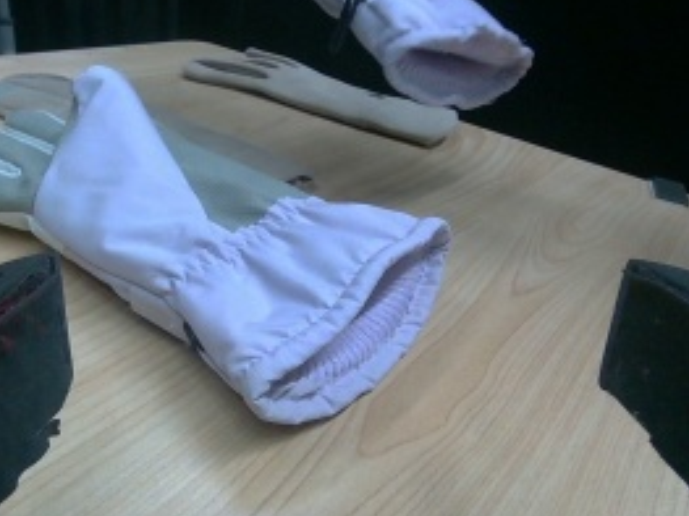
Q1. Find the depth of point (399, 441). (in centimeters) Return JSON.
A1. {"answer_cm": 17.5}

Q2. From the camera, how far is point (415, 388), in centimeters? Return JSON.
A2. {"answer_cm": 19.7}

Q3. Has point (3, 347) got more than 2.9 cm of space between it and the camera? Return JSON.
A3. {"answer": true}

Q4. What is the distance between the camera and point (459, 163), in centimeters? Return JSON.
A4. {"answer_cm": 40.5}

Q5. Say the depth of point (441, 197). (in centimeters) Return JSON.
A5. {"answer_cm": 34.7}

